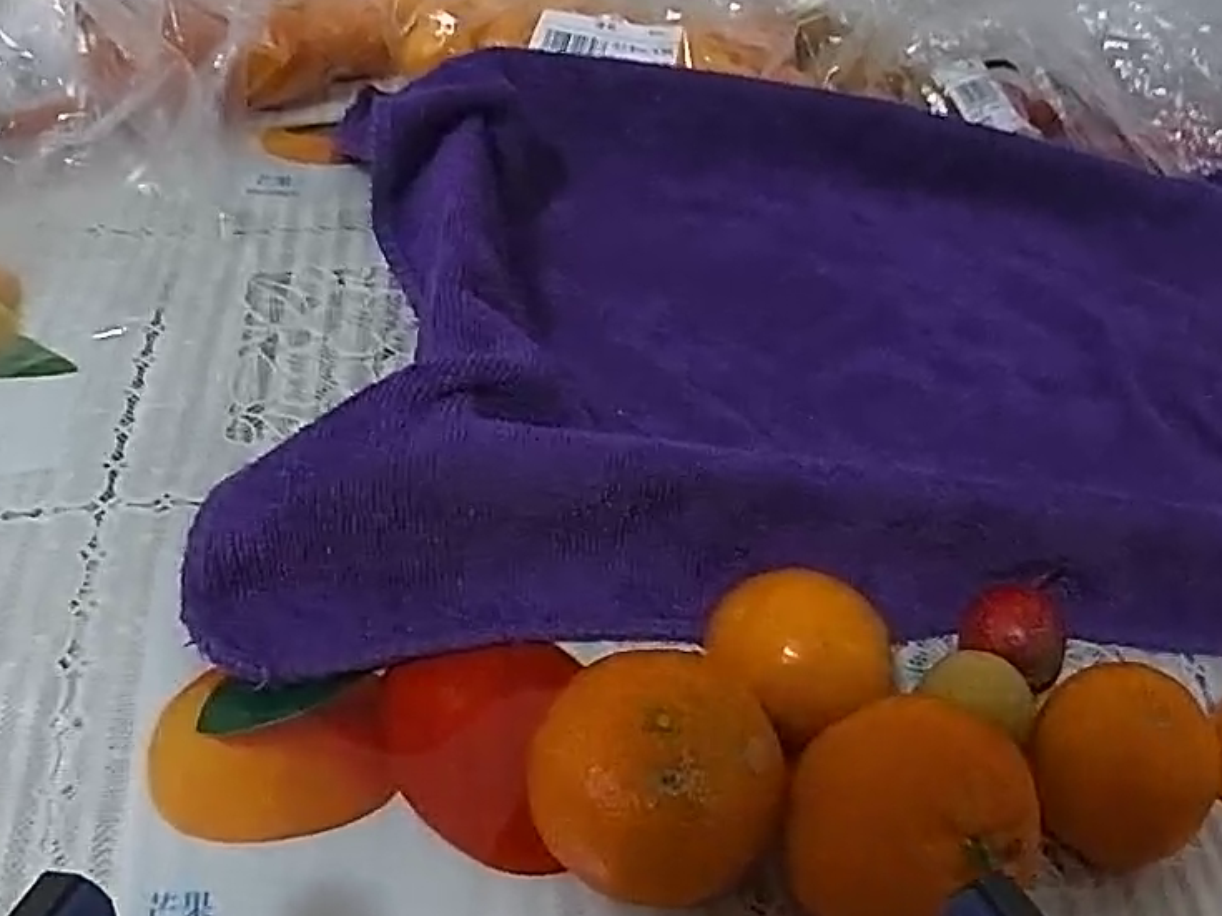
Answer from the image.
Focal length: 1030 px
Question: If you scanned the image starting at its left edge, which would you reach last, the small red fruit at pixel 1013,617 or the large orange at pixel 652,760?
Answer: the small red fruit

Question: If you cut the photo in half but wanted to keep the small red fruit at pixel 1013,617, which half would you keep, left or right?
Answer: right

